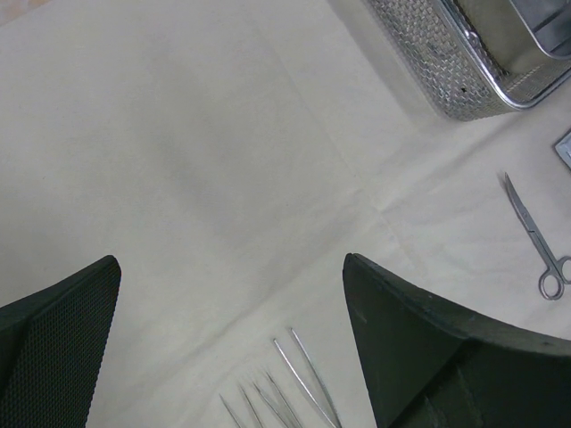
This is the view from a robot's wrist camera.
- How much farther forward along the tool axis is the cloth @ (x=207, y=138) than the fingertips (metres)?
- Approx. 0.174 m.
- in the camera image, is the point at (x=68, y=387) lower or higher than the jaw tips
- The point at (x=68, y=387) is lower in the camera image.
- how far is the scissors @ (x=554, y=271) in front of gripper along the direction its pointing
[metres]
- Around 0.119 m to go.
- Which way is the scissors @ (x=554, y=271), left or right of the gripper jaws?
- Going by the photo, right.
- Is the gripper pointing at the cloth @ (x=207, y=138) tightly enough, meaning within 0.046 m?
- no
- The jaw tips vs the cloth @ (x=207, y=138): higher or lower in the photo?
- The jaw tips are lower in the photo.
